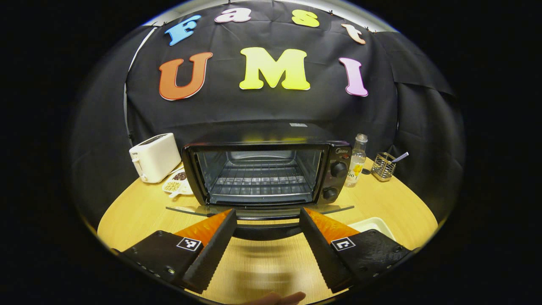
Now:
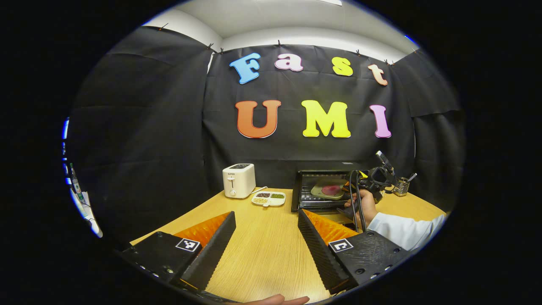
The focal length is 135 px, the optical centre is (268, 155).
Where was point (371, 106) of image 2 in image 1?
[341, 59]
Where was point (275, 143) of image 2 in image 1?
[203, 103]
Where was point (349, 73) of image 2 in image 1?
[315, 24]
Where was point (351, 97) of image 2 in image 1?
[314, 46]
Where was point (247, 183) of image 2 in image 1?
[158, 163]
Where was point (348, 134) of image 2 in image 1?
[306, 86]
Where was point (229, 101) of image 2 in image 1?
[154, 66]
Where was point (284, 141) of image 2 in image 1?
[215, 99]
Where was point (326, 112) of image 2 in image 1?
[275, 59]
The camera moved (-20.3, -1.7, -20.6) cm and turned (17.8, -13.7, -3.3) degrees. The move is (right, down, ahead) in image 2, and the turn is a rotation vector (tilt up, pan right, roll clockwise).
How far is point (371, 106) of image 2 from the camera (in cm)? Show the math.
Match in image 1: (341, 59)
Lens distortion: too large to triangulate
Estimated depth: about 71.8 cm
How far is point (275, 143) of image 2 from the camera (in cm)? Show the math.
Match in image 1: (203, 103)
Lens distortion: too large to triangulate
Estimated depth: about 84.9 cm
